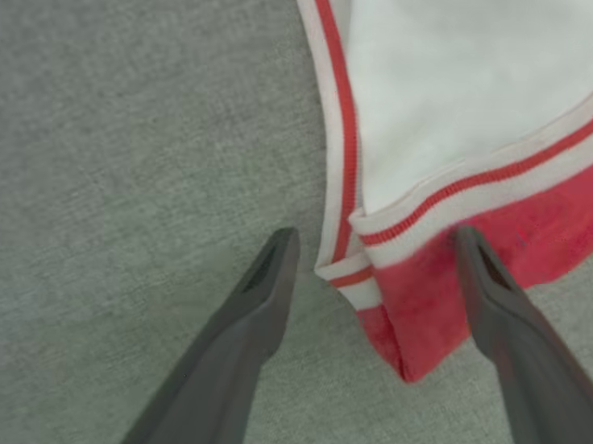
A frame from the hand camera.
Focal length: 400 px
Question: is point (182, 336) further away than 20 cm from cam
Answer in JSON.
Answer: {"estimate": false}

Question: Are the camera and point (314, 133) separated by more than 5 cm? Answer in JSON.
Answer: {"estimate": true}

Question: Report the depth value at point (362, 441). In centimetres, please. Answer in JSON.
Answer: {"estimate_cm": 13.5}

Question: What's the 3D distance point (300, 322) to point (484, 337)? In centimetres, please. Answer in JSON.
Answer: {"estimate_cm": 5.8}

Question: Find the depth of point (300, 322). In centimetres, please. Answer in JSON.
Answer: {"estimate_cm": 12.2}

Question: what is distance of point (92, 237) to the camera
In centimetres, please. Answer in JSON.
Answer: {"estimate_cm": 11.9}

Question: Length of the straight line joining point (314, 133) and point (362, 441)? In centimetres, please. Answer in JSON.
Answer: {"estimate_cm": 10.5}

